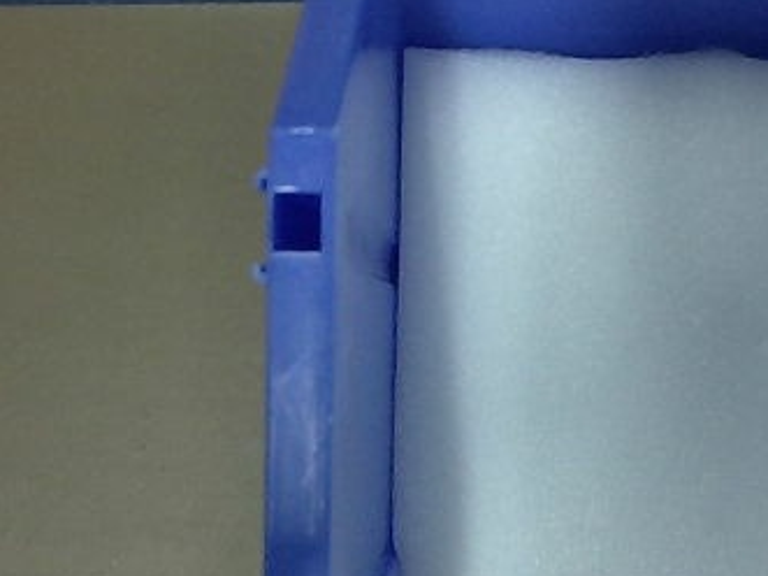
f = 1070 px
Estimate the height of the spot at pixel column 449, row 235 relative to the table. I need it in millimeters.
30
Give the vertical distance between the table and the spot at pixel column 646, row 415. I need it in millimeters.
29
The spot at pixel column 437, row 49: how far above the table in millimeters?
27
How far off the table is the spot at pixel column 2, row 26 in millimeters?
0
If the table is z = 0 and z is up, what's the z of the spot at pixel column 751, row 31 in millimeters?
34
